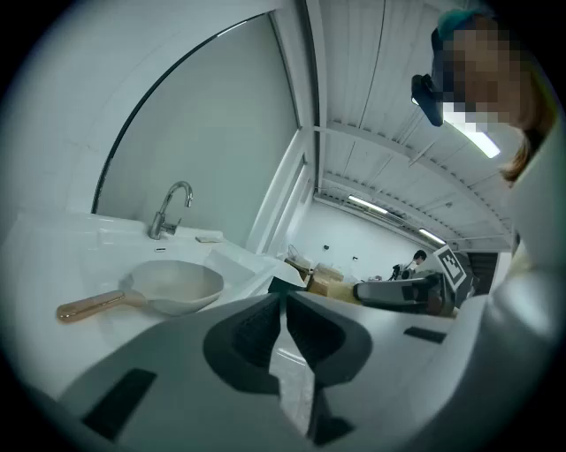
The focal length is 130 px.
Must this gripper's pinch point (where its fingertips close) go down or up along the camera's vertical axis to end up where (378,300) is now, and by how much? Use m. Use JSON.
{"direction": "down", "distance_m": 0.037}

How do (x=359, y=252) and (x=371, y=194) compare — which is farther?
(x=359, y=252)

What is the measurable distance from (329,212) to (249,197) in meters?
3.429

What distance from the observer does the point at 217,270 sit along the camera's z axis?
0.639m

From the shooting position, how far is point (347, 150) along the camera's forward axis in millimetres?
2198

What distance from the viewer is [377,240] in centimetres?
391.9

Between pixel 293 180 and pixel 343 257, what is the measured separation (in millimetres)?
3048

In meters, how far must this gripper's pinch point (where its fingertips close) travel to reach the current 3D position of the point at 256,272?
0.572

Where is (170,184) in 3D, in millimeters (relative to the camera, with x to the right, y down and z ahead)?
(-590, -226, 564)

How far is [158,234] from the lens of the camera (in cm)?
41.4

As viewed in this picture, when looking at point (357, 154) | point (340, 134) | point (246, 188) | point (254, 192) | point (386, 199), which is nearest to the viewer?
point (246, 188)

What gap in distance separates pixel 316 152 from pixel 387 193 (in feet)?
6.787

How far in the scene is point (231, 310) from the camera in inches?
2.81

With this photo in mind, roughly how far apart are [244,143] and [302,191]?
1.979m

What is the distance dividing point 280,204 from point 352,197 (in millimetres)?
2491

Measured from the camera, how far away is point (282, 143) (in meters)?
1.542

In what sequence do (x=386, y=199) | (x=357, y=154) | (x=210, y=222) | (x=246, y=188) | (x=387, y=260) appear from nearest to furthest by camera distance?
(x=210, y=222) < (x=246, y=188) < (x=357, y=154) < (x=386, y=199) < (x=387, y=260)

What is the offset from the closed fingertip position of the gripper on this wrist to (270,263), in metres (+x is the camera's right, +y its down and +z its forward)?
(-0.088, 0.181, 0.723)

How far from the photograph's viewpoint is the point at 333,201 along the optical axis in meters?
4.093

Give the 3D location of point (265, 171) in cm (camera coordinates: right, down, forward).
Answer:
(-19.5, -64.0, 147.3)

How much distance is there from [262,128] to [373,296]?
1.394 metres

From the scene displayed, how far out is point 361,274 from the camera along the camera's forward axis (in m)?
3.923

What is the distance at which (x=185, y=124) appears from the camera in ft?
1.602

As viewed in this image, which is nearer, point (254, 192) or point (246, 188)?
point (246, 188)

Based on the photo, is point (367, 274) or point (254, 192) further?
point (367, 274)

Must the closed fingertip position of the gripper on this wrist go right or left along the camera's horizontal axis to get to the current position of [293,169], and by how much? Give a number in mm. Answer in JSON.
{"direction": "right", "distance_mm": 137}

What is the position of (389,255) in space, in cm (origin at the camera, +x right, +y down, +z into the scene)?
(360.9, 97.4, 377.3)
